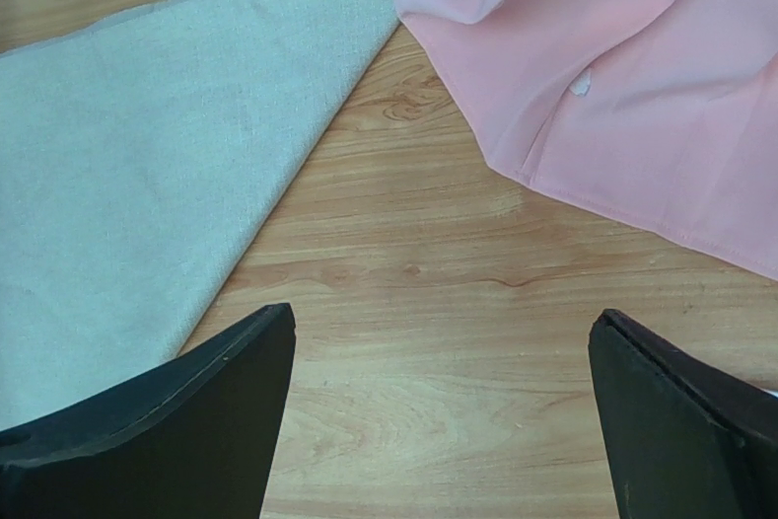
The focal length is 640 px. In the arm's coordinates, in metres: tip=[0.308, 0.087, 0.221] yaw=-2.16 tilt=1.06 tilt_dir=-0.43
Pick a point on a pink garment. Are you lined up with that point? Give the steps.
Pink garment: at (766, 71)
Where the gripper would land, going straight down: (552, 335)
Error right in the picture: about 0.112 m
Error up in the picture: about 0.126 m
Picture right, in the arm's axes = (cos(yaw), sin(yaw)) = (cos(-2.16), sin(-2.16)) = (-0.556, -0.831)
Picture up, in the arm's axes = (-sin(yaw), cos(yaw)) = (0.831, -0.556)
Move = error right * picture right + error up * picture up = 0.112 * (-0.556, -0.831) + 0.126 * (0.831, -0.556) = (0.042, -0.163) m
New position = tip + move = (0.308, 0.087) + (0.042, -0.163) = (0.350, -0.076) m
Distance to move = sqrt(0.042^2 + (-0.163)^2) = 0.168 m
Lined up (within 0.02 m)? 0.168 >= 0.02, so no
